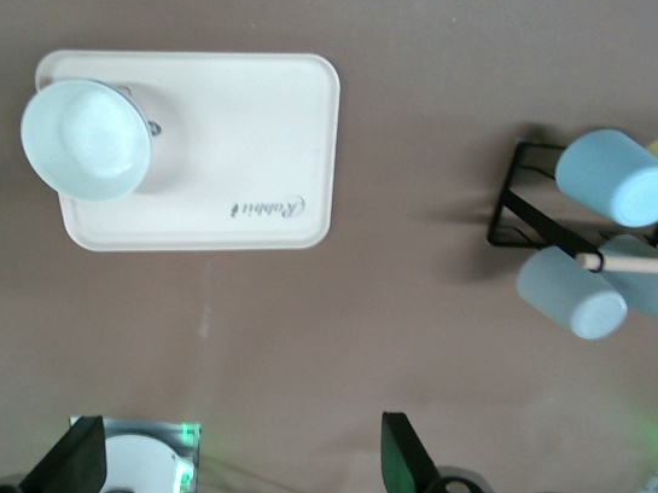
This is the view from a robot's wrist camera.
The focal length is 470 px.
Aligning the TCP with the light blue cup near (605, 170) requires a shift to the right.
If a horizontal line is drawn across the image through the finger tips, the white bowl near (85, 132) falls above it.
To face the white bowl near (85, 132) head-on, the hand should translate 19 cm left and 15 cm up.
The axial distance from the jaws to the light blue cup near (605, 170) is 26 cm.
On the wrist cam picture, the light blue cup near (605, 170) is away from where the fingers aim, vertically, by 11 cm up.
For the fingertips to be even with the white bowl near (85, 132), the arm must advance 33 cm.
